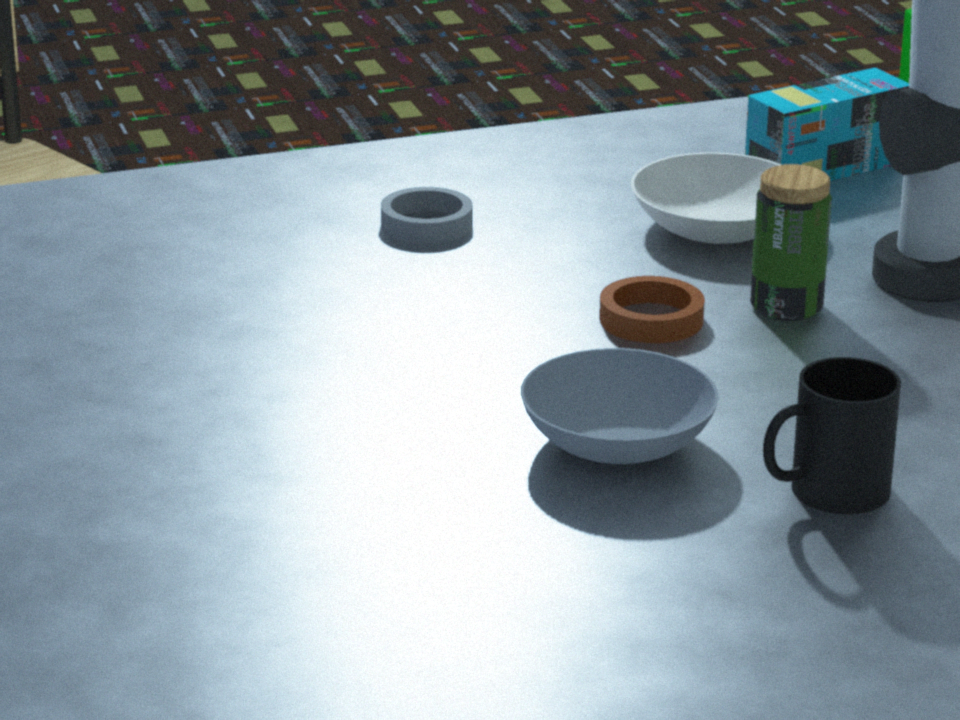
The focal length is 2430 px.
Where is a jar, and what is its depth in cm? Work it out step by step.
Pixel: (791, 242)
Edges: (786, 320), (796, 165)
Size in pixels = √((796 − 786)² + (320 − 165)²) = 155 px
Physical size ≈ 15.0 cm
Depth = focal length × physical size / size in pixels = 2430 × 15.0 / 155 = 235.2 cm
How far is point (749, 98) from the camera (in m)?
2.646
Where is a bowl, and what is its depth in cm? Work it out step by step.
Pixel: (618, 403)
Edges: (524, 406), (716, 406)
Size in pixels = 716 − 524 = 192 px
Physical size ≈ 16.8 cm
Depth = focal length × physical size / size in pixels = 2430 × 16.8 / 192 = 212.6 cm
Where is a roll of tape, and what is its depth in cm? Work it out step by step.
Pixel: (647, 323)
Edges: (599, 309), (703, 309)
Size in pixels = 703 − 599 = 104 px
Physical size ≈ 9.9 cm
Depth = focal length × physical size / size in pixels = 2430 × 9.9 / 104 = 231.3 cm
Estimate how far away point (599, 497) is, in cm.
205.2
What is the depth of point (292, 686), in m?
1.801
